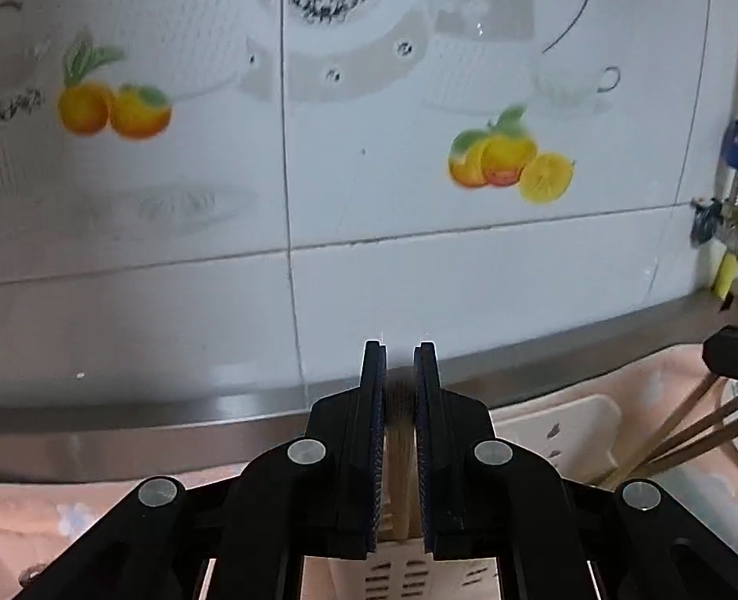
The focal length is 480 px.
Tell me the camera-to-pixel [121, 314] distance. Roughly 28.1 centimeters.
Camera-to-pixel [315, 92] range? Roughly 24.0 centimeters.
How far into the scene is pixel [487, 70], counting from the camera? Roughly 25.6 centimeters.
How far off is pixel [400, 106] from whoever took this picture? Roughly 25.6 centimeters.
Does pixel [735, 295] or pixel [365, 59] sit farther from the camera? Pixel [735, 295].
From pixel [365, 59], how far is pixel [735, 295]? Roughly 48.1 centimeters.
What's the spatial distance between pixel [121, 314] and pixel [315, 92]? Roughly 18.3 centimeters.
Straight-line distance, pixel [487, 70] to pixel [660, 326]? Roughly 31.4 centimeters.
